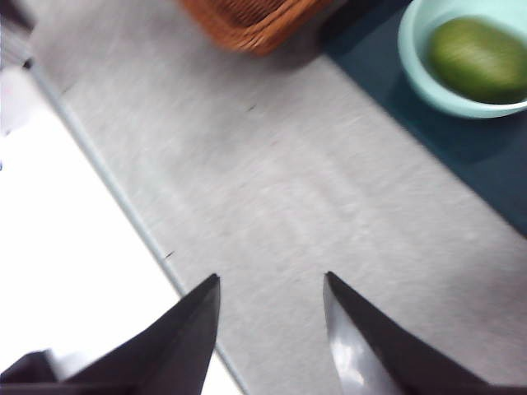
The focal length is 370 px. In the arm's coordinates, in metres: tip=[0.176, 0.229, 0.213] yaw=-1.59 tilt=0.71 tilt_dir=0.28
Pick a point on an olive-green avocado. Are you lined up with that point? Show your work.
Olive-green avocado: pixel (475, 58)
Where the gripper would land if it went straight down: (326, 302)
Offset right in the image ≈ 0.121 m
Offset up in the image ≈ 0.174 m
Image right, in the arm's axes = (cos(yaw), sin(yaw)) = (cos(-1.59), sin(-1.59)) = (-0.019, -1.000)
Image up, in the arm's axes = (-sin(yaw), cos(yaw)) = (1.000, -0.019)
Move = offset right × image right + offset up × image up = 0.121 × (-0.019, -1.000) + 0.174 × (1.000, -0.019) = (0.172, -0.124) m
Goal = tip + move = (0.176, 0.229) + (0.172, -0.124) = (0.348, 0.105) m
Length of the move = √(0.172² + (-0.124)²) = 0.212 m
Lined up (within 0.02 m)? 0.212 ≥ 0.02, so no
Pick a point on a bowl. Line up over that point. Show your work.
Bowl: pixel (420, 62)
Where the gripper would land if it went straight down: (326, 302)
Offset right in the image ≈ 0.086 m
Offset up in the image ≈ 0.192 m
Image right, in the arm's axes = (cos(yaw), sin(yaw)) = (cos(-1.59), sin(-1.59)) = (-0.019, -1.000)
Image up, in the arm's axes = (-sin(yaw), cos(yaw)) = (1.000, -0.019)
Move = offset right × image right + offset up × image up = 0.086 × (-0.019, -1.000) + 0.192 × (1.000, -0.019) = (0.190, -0.090) m
Goal = tip + move = (0.176, 0.229) + (0.190, -0.090) = (0.366, 0.139) m
Length of the move = √(0.190² + (-0.090)²) = 0.210 m
Lined up to begin with (within 0.02 m)? 0.210 ≥ 0.02, so no
